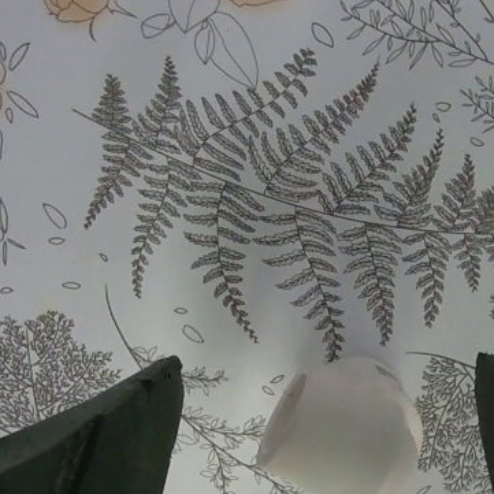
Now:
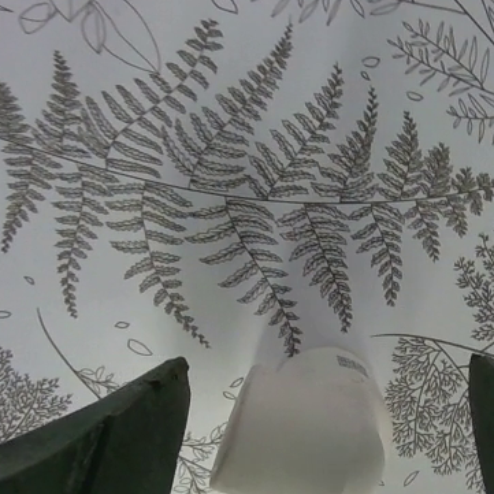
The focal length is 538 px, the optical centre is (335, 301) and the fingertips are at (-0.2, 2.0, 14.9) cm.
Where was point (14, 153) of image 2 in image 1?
[112, 141]
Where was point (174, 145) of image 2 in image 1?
[257, 154]
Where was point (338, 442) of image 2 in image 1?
[378, 437]
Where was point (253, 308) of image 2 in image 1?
[304, 312]
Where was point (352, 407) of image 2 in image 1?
[392, 408]
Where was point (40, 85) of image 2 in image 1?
[148, 84]
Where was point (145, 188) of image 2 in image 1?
[225, 188]
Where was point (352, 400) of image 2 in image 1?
[392, 402]
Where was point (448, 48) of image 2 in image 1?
out of view
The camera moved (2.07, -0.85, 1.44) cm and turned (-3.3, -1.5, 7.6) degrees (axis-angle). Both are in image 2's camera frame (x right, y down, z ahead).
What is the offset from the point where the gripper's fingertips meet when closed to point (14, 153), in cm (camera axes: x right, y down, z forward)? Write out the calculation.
Match in image 1: (112, 141)
Lens distortion: small
Without the rotation = (112, 141) rotated by (3.3, 1.5, -7.6) degrees = (103, 139)
Parallax in x = 103 − 14 = 89 px
Pixels from centre = 103 − 335 = -232 px
Depth = (focal length × move right − pixels from centre × move ahead) ÷ parallax = (538 × 2.07 − (-232) × 1.44) ÷ 89 = (1113.66 − (-334.08)) ÷ 89 = 1447.74 ÷ 89 = 16.3 cm
Right of the camera = (x − centre x) × depth ÷ focal length = (14 − 335) × 16.3 ÷ 538 = -9.7 cm
Down from the camera = (y − centre y) × depth ÷ focal length = (153 − 301) × 16.3 ÷ 538 = -4.5 cm
Offset = (right, down, depth) − fingertips = (-9.7, -4.5, 16.3) − (-0.2, 2.0, 14.9) = (-9.5, -6.5, 1.4) cm
Is that point where the fingertips would close? no
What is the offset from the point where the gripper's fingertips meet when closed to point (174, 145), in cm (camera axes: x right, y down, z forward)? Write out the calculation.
Match in image 1: (257, 154)
Lens distortion: small
Without the rotation = (257, 154) rotated by (3.3, 1.5, -7.6) degrees = (249, 132)
Parallax in x = 249 − 174 = 75 px
Pixels from centre = 249 − 335 = -86 px
Depth = (focal length × move right − pixels from centre × move ahead) ÷ parallax = (538 × 2.07 − (-86) × 1.44) ÷ 75 = (1113.66 − (-123.84)) ÷ 75 = 1237.5 ÷ 75 = 16.5 cm
Right of the camera = (x − centre x) × depth ÷ focal length = (174 − 335) × 16.5 ÷ 538 = -4.9 cm
Down from the camera = (y − centre y) × depth ÷ focal length = (145 − 301) × 16.5 ÷ 538 = -4.8 cm
Offset = (right, down, depth) − fingertips = (-4.9, -4.8, 16.5) − (-0.2, 2.0, 14.9) = (-4.7, -6.8, 1.6) cm
Is that point where the fingertips would close? no
